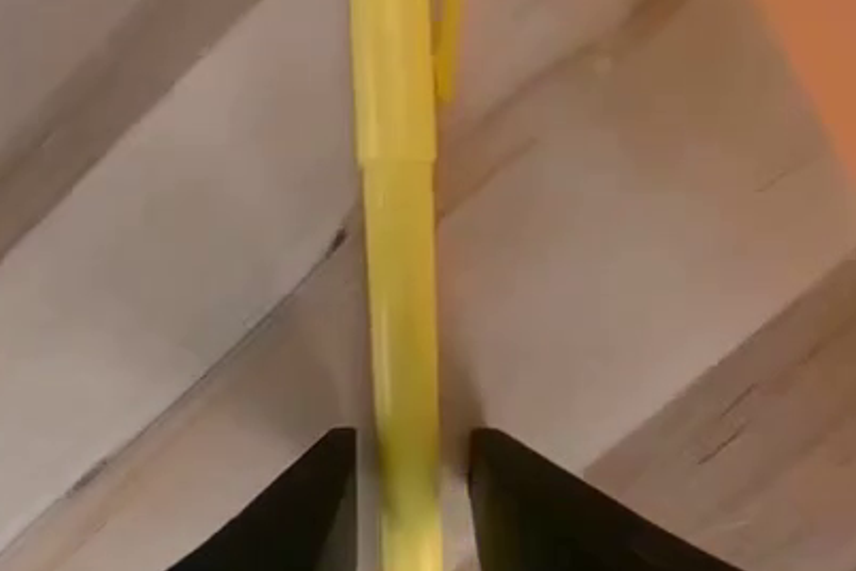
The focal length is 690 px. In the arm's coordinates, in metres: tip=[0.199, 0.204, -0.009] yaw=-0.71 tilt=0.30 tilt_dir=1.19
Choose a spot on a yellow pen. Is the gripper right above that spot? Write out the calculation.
Yellow pen: pixel (403, 408)
Spot straight below the gripper: (427, 456)
Gap right in the picture ≈ -0.004 m
Gap up in the picture ≈ 0.007 m
Picture right, in the arm's axes = (cos(yaw), sin(yaw)) = (cos(-0.71), sin(-0.71)) = (0.758, -0.652)
Picture up, in the arm's axes = (-sin(yaw), cos(yaw)) = (0.652, 0.758)
Move = gap right * picture right + gap up * picture up = -0.004 * (0.758, -0.652) + 0.007 * (0.652, 0.758) = (0.002, 0.008) m
Target = tip + move = (0.199, 0.204) + (0.002, 0.008) = (0.201, 0.212) m
Distance to move = sqrt(0.002^2 + 0.008^2) = 0.008 m
Lined up (within 0.02 m)? 0.008 < 0.02, so yes
